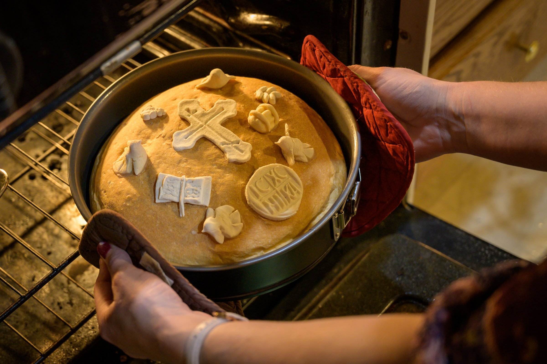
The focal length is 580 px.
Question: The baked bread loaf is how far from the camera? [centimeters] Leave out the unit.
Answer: 53.8

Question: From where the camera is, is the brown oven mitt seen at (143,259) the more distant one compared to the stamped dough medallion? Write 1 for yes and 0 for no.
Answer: 0

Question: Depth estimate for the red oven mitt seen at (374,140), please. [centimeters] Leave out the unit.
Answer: 58.4

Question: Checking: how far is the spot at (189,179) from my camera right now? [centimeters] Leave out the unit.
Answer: 52.4

